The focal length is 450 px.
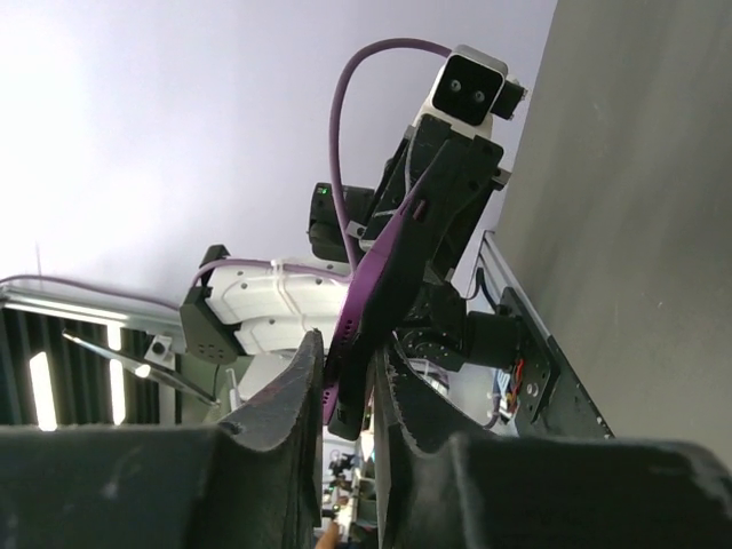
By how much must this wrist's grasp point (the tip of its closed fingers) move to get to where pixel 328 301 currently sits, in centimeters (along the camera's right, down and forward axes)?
(-3.4, 0.3, 31.0)

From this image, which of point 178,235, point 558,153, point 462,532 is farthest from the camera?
point 178,235

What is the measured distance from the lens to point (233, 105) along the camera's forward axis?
2.388ft

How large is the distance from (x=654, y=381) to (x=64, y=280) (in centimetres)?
99.0

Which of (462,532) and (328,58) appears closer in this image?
(462,532)

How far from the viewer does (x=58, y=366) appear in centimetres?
294.2

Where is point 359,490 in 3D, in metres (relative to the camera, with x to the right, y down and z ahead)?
(-0.040, 1.385, 2.916)

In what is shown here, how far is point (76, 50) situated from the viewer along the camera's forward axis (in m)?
0.711

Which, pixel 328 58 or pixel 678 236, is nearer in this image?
pixel 678 236

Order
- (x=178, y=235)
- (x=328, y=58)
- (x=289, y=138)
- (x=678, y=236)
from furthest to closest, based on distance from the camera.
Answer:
(x=178, y=235)
(x=289, y=138)
(x=328, y=58)
(x=678, y=236)

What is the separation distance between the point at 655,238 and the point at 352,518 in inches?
111.87

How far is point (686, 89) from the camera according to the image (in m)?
0.303

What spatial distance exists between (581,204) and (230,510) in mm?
464

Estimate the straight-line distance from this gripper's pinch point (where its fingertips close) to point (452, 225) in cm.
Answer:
16.9

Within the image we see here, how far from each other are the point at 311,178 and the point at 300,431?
724 millimetres

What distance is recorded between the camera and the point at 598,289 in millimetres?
379

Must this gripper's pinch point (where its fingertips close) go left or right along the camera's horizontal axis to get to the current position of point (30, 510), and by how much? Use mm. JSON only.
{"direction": "left", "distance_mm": 19}

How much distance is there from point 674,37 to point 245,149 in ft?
1.997

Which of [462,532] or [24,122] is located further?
[24,122]

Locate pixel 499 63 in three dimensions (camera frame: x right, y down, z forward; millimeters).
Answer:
(92, -147, 305)

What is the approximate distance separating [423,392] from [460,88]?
0.895ft

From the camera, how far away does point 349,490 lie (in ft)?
9.609

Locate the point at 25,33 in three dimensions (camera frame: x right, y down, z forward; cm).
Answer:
(-54.1, -38.9, 70.6)

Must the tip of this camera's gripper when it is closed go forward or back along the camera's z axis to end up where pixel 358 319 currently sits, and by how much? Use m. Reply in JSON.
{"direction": "back", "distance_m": 0.019}

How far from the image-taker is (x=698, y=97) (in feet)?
0.952

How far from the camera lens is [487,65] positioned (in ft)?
0.976

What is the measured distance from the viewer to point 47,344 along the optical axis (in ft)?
9.128
